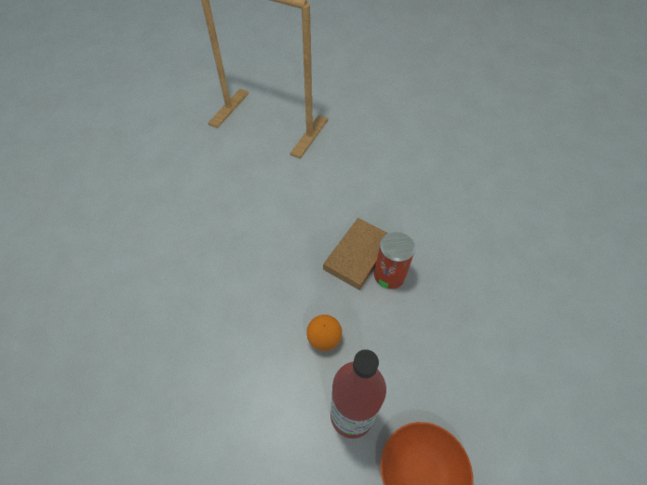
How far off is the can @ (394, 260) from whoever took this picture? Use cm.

about 80.8 cm

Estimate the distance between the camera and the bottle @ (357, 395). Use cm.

about 57.0 cm

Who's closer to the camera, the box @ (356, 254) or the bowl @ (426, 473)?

the bowl

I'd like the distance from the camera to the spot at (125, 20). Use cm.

about 146.4 cm

